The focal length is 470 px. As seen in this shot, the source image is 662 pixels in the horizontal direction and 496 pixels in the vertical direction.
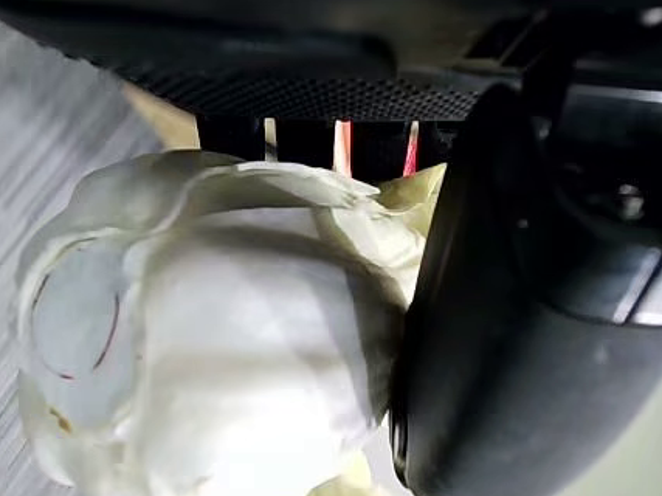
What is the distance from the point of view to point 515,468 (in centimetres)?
6.4

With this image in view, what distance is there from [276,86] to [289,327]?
1.39 inches

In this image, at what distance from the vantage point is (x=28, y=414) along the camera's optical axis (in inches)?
3.03

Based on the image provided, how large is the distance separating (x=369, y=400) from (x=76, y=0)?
0.205ft

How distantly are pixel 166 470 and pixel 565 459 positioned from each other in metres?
0.056

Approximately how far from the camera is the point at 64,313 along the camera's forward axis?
0.074 m

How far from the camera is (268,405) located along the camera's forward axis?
69 mm

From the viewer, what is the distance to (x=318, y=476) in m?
0.075

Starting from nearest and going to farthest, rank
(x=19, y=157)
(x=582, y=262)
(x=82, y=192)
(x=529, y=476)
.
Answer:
(x=582, y=262)
(x=529, y=476)
(x=82, y=192)
(x=19, y=157)

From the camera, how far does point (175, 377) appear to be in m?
0.067

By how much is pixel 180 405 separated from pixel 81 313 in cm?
2.1

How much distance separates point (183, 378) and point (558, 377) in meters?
0.049

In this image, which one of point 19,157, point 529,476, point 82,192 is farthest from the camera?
point 19,157

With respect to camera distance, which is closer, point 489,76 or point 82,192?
point 489,76

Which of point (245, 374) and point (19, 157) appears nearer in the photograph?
point (245, 374)

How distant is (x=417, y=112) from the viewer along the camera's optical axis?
0.233 ft

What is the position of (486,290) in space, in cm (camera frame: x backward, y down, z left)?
(-5.0, 0.5, -1.7)

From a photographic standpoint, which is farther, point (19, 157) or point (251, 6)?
point (19, 157)

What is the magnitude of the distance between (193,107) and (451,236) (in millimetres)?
51

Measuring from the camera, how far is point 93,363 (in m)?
0.071

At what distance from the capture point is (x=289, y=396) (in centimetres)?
6.9

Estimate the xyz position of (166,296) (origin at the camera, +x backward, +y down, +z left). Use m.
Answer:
(-0.068, 0.007, 0.023)

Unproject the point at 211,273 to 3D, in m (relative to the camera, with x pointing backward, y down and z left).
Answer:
(-0.069, 0.004, 0.017)
